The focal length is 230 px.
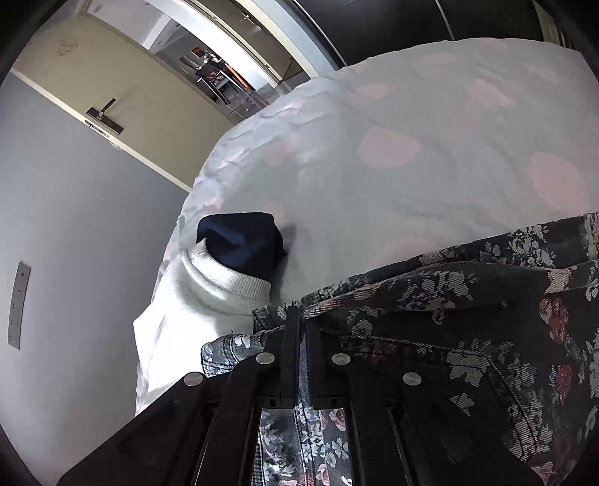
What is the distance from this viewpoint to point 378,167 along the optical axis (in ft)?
0.672

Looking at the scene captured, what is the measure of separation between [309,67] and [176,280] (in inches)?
54.13

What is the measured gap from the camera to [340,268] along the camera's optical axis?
18.7 cm

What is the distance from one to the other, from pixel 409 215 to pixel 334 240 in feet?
0.224

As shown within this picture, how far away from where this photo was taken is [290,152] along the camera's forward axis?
308 millimetres

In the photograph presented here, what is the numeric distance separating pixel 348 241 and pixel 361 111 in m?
0.193

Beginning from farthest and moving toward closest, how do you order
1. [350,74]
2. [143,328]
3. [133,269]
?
[133,269], [350,74], [143,328]

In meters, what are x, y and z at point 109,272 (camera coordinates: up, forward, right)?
(-0.092, 0.796, -0.884)

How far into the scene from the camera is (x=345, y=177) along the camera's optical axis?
0.225 meters

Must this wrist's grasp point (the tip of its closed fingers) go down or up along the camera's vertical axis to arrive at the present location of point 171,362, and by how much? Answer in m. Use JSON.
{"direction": "down", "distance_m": 0.074}

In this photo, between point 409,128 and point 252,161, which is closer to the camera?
point 409,128

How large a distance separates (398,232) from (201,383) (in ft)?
0.537

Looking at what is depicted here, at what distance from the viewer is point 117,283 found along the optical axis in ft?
2.686

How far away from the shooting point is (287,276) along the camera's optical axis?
217 mm

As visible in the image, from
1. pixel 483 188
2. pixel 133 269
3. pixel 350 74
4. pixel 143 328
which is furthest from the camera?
pixel 133 269

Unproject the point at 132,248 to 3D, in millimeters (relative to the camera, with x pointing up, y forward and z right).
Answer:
(19, 921, -827)

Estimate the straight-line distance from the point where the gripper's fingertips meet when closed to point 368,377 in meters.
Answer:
0.070

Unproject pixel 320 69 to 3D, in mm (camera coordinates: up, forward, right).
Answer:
(1057, 1016, 116)

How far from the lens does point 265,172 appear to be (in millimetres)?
323

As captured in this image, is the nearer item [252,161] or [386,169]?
[386,169]

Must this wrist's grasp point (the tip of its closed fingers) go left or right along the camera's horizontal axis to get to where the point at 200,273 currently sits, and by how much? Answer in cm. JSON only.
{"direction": "left", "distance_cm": 8.9}

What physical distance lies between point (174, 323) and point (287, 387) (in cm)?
16.7

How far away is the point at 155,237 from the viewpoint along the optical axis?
40.90 inches

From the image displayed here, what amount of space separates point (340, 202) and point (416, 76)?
0.798 ft

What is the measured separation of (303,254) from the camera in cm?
21.7

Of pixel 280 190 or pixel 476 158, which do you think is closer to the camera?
pixel 476 158

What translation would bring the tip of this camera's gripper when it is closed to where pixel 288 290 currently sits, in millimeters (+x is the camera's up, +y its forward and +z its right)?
(0, 78, -10)
